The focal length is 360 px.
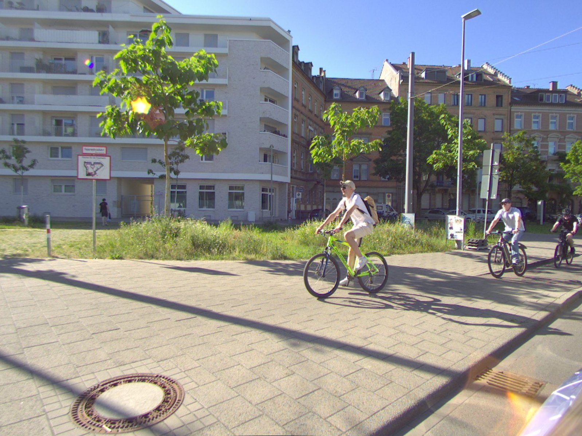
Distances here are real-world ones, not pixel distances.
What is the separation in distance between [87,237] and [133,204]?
23.6 metres

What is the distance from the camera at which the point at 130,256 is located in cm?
863

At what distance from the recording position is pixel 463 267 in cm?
935

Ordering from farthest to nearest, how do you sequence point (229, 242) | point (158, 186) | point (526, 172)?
1. point (526, 172)
2. point (158, 186)
3. point (229, 242)

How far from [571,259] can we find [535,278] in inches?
172

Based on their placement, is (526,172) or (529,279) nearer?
(529,279)

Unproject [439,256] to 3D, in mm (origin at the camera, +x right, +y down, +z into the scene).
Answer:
(4455, 1110, 11105)

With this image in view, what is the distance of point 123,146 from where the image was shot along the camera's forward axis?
33085 mm

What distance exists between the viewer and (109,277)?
6.29 meters

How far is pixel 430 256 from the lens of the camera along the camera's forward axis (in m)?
10.9

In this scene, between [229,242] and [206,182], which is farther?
[206,182]

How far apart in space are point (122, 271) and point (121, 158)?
29930 mm

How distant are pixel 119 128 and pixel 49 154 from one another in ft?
93.7

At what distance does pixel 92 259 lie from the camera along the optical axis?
25.7ft

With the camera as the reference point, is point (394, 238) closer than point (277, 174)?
Yes

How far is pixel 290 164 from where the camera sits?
37.2m

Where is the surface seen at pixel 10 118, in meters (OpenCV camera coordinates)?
(-26.09, -8.86, 32.31)

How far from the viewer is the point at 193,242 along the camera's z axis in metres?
9.85

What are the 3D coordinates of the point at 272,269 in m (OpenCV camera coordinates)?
(-0.41, 1.05, 7.73)

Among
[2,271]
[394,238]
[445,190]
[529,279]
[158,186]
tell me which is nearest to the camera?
[2,271]

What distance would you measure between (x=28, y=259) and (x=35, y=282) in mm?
2621

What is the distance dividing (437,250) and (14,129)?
37438 millimetres

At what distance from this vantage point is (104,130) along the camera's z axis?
1076 centimetres
